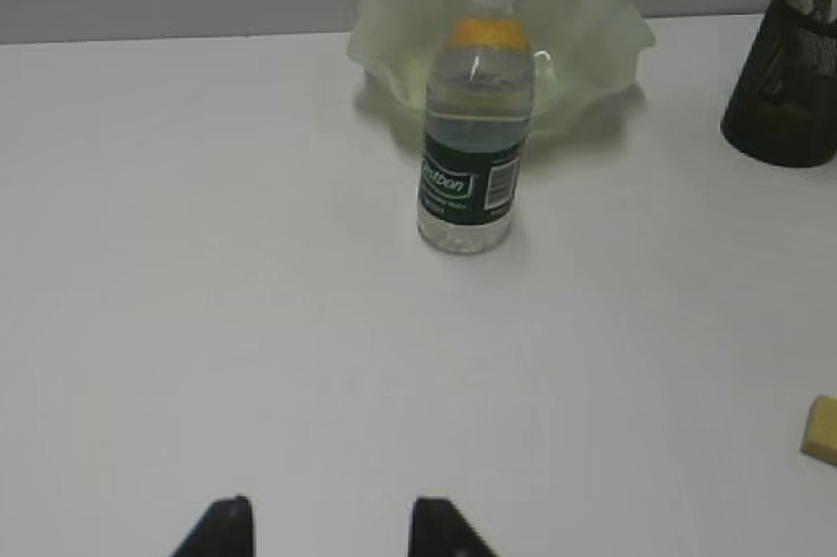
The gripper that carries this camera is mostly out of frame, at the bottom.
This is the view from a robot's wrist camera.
How far forward of the tool tip is the bottle at (480, 82), along the tool axis? No need to be exact.
Answer: About 34 centimetres.
How far left or right of the fingertips is the bottle at (480, 82)? No need to be exact.
Answer: Right by 8 centimetres.
I'd like to know the vertical offset, gripper frame, from my fingers' line to the bottle at (480, 82). No need to be exact.
Answer: Up by 5 centimetres.
my fingertips and the yellow eraser at (821, 439): how far apart? No need to be exact.
Answer: About 37 centimetres.
